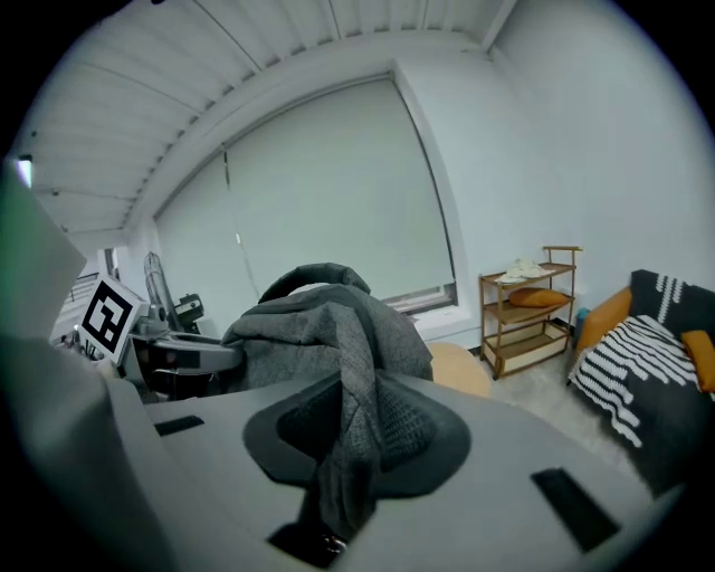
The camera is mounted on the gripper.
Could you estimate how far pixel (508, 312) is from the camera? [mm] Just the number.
988

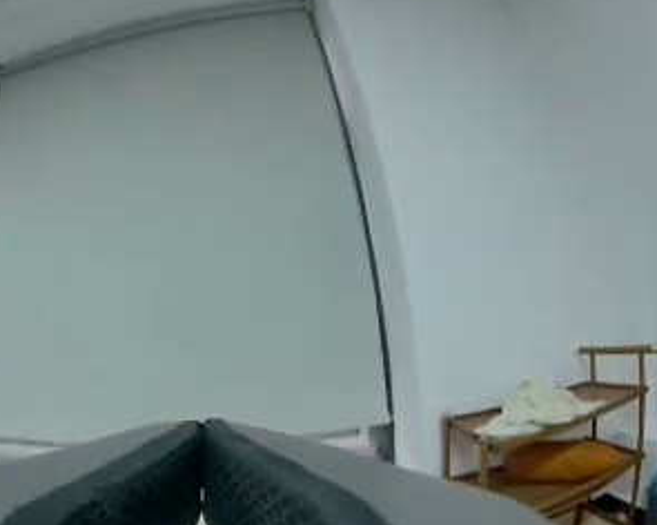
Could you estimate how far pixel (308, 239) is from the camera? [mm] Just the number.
1520

